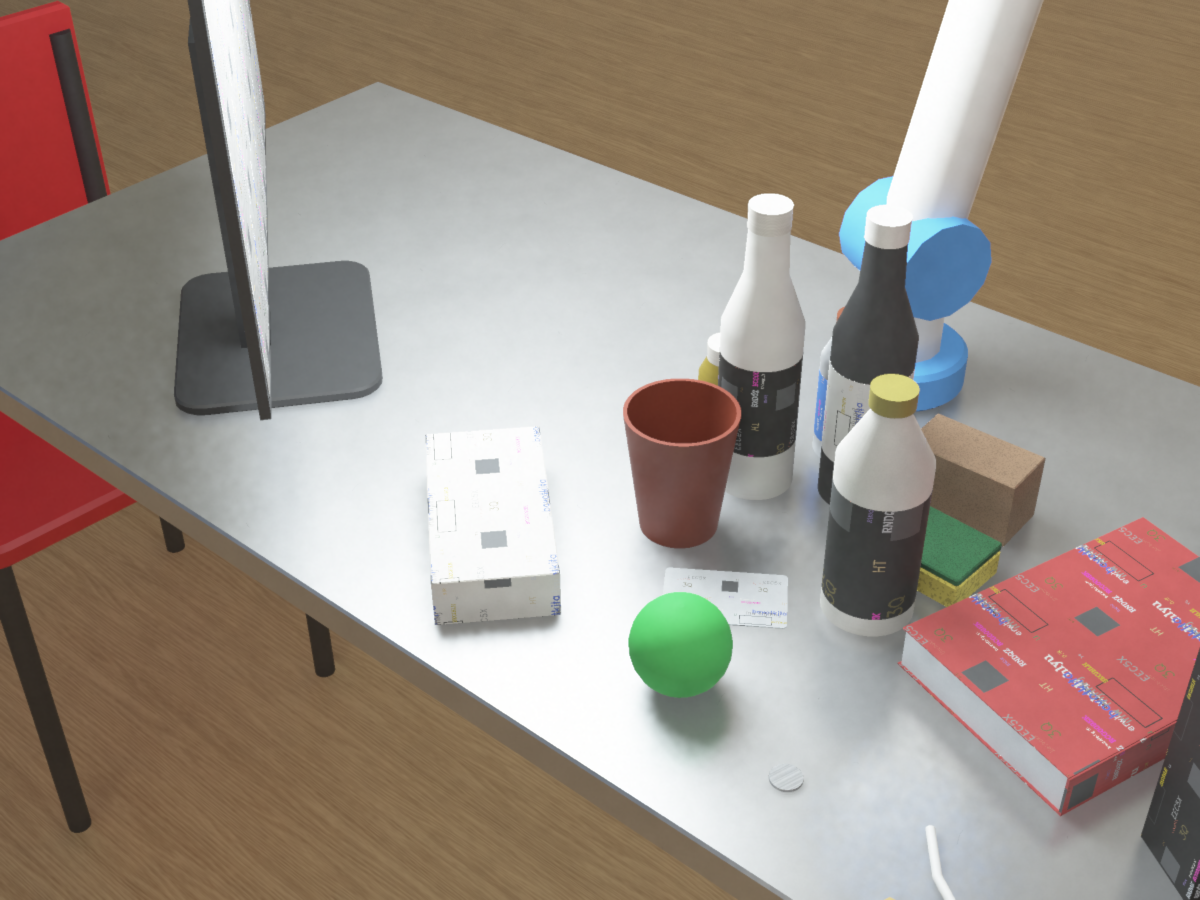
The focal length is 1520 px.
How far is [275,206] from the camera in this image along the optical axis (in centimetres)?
152.4

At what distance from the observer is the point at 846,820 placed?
2.935 feet

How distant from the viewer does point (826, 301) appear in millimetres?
1368

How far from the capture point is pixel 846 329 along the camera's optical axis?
1.05 m

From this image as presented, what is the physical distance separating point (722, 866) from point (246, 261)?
48.7 cm

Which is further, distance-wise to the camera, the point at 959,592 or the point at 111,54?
the point at 111,54

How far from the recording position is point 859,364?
104.9cm

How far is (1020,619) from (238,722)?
132.7 cm

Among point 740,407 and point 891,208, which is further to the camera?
point 740,407

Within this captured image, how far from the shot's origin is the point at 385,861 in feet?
6.09

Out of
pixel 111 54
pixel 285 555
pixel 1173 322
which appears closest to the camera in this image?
pixel 285 555

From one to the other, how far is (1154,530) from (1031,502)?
0.289 ft

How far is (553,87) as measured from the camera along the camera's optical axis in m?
3.73

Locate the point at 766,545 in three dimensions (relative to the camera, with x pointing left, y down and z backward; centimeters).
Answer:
(-12.0, 6.9, -109.6)

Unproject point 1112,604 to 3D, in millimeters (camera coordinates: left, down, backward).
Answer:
(-336, 101, -995)

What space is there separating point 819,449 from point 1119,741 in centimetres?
35.5

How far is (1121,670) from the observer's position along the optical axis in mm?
946
